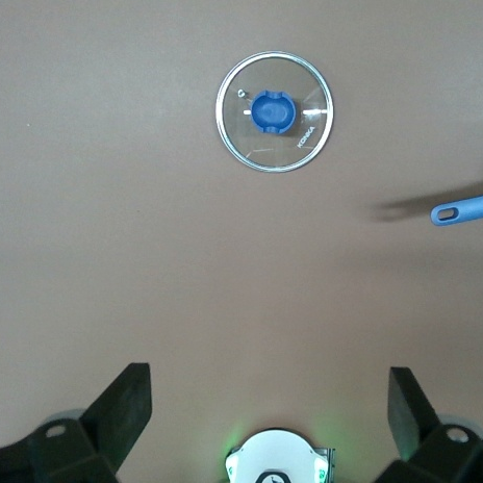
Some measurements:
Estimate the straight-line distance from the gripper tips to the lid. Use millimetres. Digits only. 444
